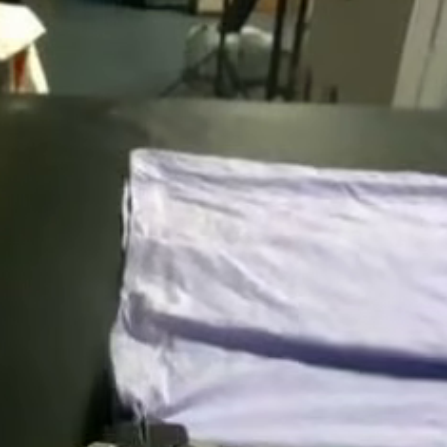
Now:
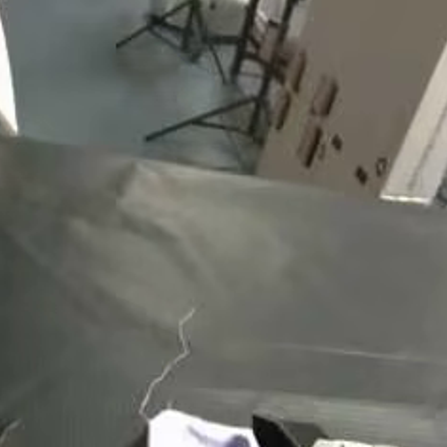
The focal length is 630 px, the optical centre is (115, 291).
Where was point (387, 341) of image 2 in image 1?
[252, 149]
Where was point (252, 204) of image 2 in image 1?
[187, 107]
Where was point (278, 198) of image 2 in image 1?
[206, 103]
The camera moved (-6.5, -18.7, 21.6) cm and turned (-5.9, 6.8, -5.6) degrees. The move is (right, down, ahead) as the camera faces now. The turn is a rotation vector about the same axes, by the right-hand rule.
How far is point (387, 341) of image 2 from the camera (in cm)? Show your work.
Match in image 1: (252, 149)
Lens distortion: small
Corrected for the turn = (252, 149) rotated by (5.9, -6.8, 5.6) degrees = (194, 93)
Disparity in y = 93 − 341 = -248 px
Pixels from centre = 93 − 291 = -198 px
Depth = (focal length × move down − pixels from centre × move ahead) / disparity = (630 × (-18.7) − (-198) × 21.6) / (-248) = (-11781 − (-4276.8)) / (-248) = -7504.2 / (-248) = 30.3 cm
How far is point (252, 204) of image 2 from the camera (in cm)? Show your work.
Match in image 1: (187, 107)
Lens distortion: small
Corrected for the turn = (187, 107) rotated by (5.9, -6.8, 5.6) degrees = (134, 41)
Disparity in y = 41 − 204 = -163 px
Pixels from centre = 41 − 291 = -250 px
Depth = (focal length × move down − pixels from centre × move ahead) / disparity = (630 × (-18.7) − (-250) × 21.6) / (-163) = (-11781 − (-5400)) / (-163) = -6381 / (-163) = 39.1 cm
